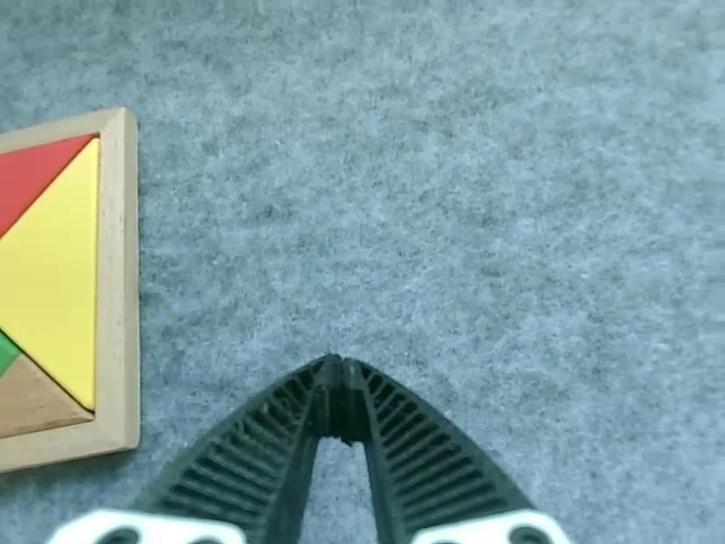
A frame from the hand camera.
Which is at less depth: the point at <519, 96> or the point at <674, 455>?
point at <674, 455>
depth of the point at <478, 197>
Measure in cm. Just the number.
16.6
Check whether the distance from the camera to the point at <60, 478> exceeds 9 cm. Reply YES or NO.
YES
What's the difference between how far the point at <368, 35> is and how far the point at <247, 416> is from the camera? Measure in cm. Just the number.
9.1
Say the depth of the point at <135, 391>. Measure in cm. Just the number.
15.5
